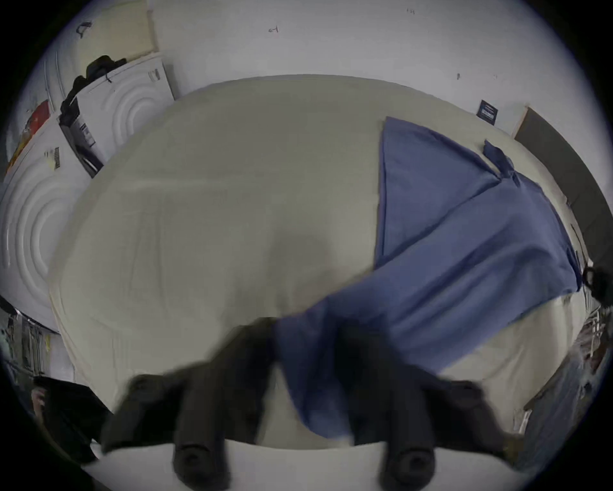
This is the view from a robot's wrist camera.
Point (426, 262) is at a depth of 0.12 m.
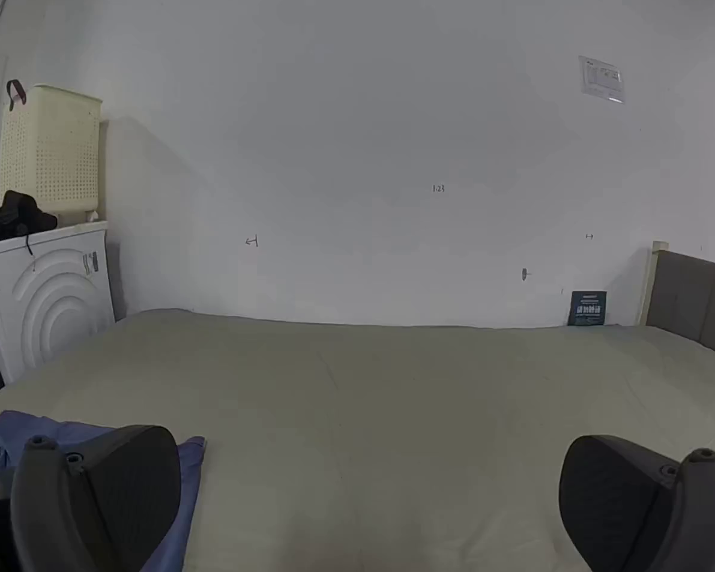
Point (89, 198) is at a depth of 1.04 m.
